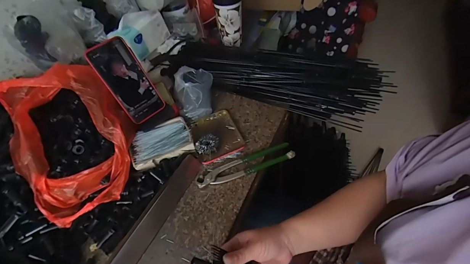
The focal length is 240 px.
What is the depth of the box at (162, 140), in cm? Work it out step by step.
Edge pixels: (130, 155), (190, 133)
Actual size across the line of sight ≈ 13.5 cm
Size in pixels = √((190 - 130)² + (155 - 133)²) = 64 px
Depth = focal length × actual size / size in pixels = 240 × 13.5 / 64 = 50.6 cm
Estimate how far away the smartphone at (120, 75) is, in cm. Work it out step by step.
Edge pixels: (99, 43), (153, 115)
Actual size across the line of sight ≈ 18.1 cm
Size in pixels = √((153 - 99)² + (115 - 43)²) = 90 px
Depth = focal length × actual size / size in pixels = 240 × 18.1 / 90 = 48.3 cm
